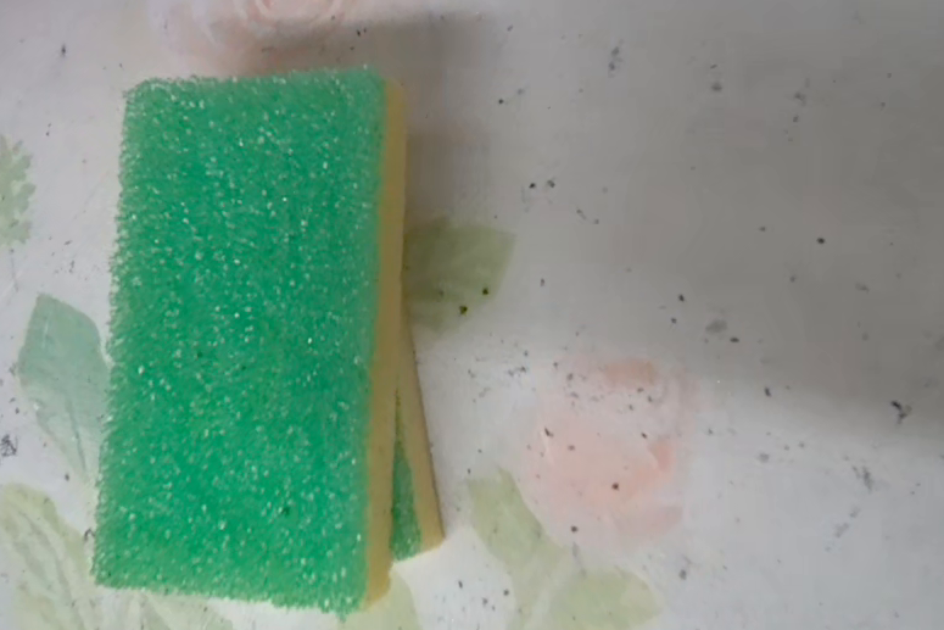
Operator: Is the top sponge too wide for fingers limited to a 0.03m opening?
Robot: yes
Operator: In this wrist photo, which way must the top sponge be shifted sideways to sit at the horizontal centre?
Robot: right
